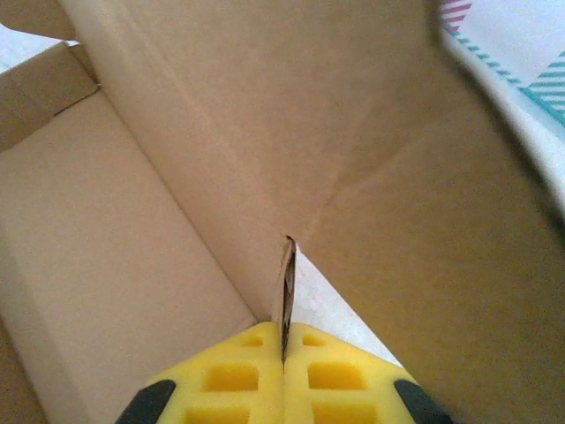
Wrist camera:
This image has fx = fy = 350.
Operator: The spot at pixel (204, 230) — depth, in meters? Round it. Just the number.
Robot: 0.25
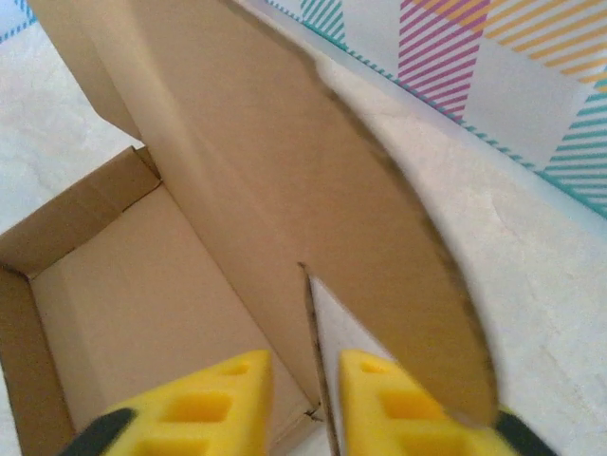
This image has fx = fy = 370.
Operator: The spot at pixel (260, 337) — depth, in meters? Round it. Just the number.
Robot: 0.29
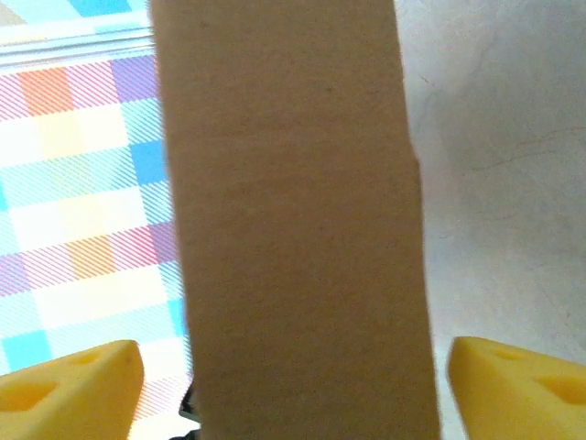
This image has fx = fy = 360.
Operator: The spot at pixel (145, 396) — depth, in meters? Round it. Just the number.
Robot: 0.79
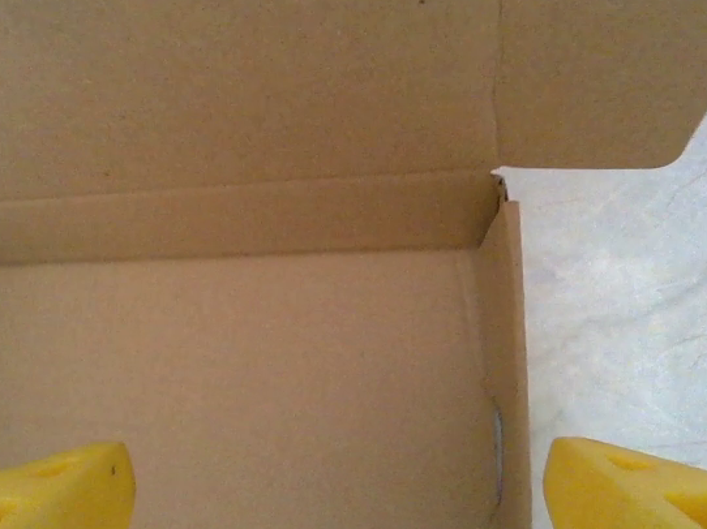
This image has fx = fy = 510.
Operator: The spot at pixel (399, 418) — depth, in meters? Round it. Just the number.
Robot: 0.21
